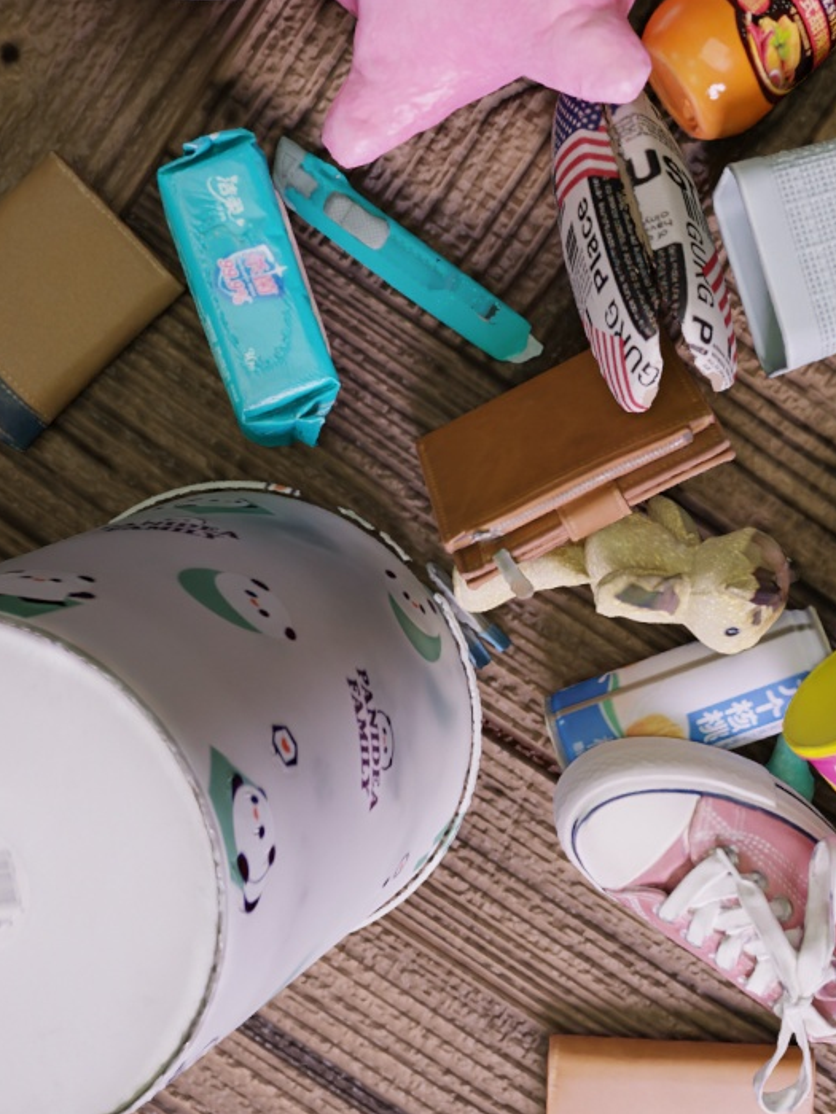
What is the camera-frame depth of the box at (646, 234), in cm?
63.4
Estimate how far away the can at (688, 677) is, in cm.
68.4
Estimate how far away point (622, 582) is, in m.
0.629
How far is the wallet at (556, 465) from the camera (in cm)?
65.0
